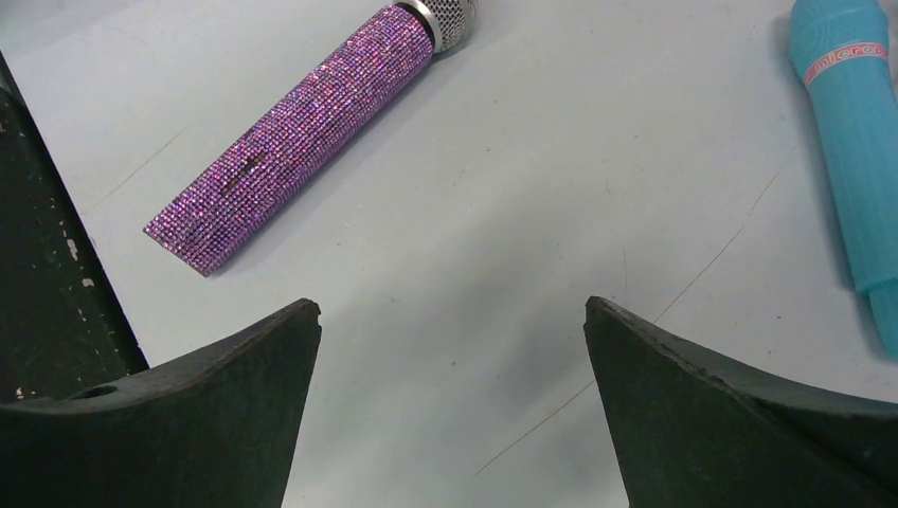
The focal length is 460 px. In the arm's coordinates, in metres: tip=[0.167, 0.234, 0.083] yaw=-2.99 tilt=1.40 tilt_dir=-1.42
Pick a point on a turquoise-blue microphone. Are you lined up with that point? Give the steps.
Turquoise-blue microphone: at (840, 26)
Where the gripper would land if it went straight down: (456, 368)
Offset right in the image ≈ 0.224 m
Offset up in the image ≈ 0.184 m
Image right, in the arm's axes = (cos(yaw), sin(yaw)) = (cos(-2.99), sin(-2.99)) = (-0.989, -0.151)
Image up, in the arm's axes = (-sin(yaw), cos(yaw)) = (0.151, -0.989)
Move = offset right * image right + offset up * image up = 0.224 * (-0.989, -0.151) + 0.184 * (0.151, -0.989) = (-0.194, -0.216) m
New position = tip + move = (0.167, 0.234) + (-0.194, -0.216) = (-0.027, 0.018) m
Length of the move = sqrt((-0.194)^2 + (-0.216)^2) = 0.290 m
Lined up (within 0.02 m)? 0.290 >= 0.02, so no
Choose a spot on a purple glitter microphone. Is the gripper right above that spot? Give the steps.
Purple glitter microphone: at (259, 171)
Where the gripper would land if it went straight down: (456, 368)
Offset right in the image ≈ -0.094 m
Offset up in the image ≈ 0.086 m
Image right, in the arm's axes = (cos(yaw), sin(yaw)) = (cos(-2.99), sin(-2.99)) = (-0.989, -0.151)
Image up, in the arm's axes = (-sin(yaw), cos(yaw)) = (0.151, -0.989)
Move = offset right * image right + offset up * image up = -0.094 * (-0.989, -0.151) + 0.086 * (0.151, -0.989) = (0.106, -0.071) m
New position = tip + move = (0.167, 0.234) + (0.106, -0.071) = (0.273, 0.163) m
Length of the move = sqrt(0.106^2 + (-0.071)^2) = 0.128 m
Lined up (within 0.02 m)? 0.128 >= 0.02, so no
